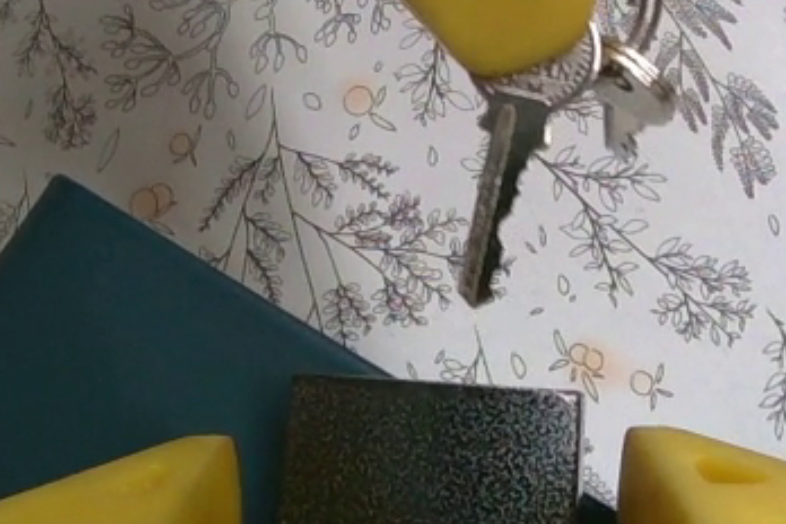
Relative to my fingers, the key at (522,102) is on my right.
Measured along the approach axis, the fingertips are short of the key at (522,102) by 30 mm.
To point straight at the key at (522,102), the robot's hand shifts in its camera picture up.
